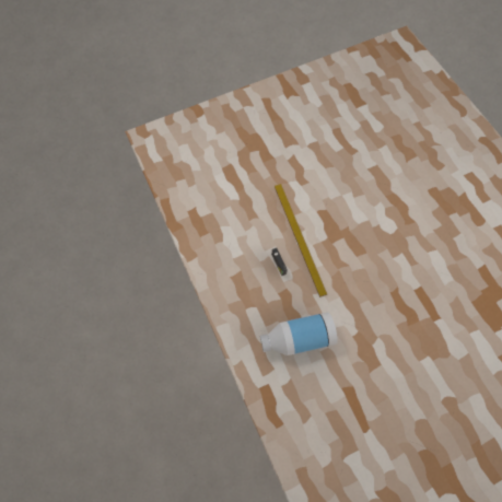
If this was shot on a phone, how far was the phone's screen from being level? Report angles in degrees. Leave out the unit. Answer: 21
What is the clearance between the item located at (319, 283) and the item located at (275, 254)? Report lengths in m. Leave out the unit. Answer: 0.045
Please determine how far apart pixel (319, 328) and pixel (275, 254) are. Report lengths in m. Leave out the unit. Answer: 0.168
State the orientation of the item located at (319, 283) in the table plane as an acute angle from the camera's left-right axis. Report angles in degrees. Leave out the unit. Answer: 71
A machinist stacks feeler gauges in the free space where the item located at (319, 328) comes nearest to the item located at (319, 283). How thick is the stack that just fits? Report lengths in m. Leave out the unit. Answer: 0.041
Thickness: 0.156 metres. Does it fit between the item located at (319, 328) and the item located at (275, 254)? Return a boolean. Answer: false
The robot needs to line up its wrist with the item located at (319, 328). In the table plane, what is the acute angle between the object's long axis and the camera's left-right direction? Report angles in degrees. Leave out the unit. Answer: 12
